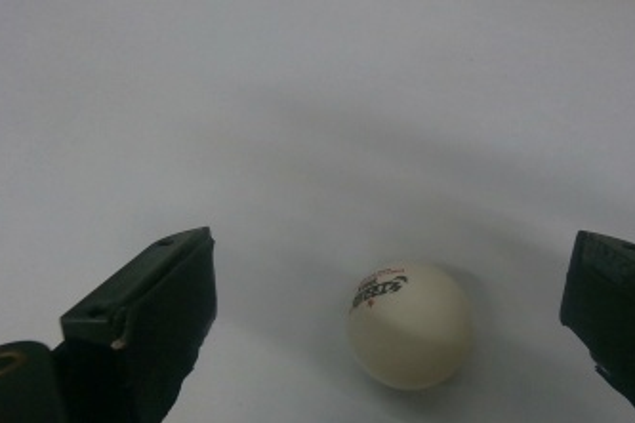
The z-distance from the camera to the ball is 12.0 centimetres.
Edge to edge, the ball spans 3.7 centimetres.
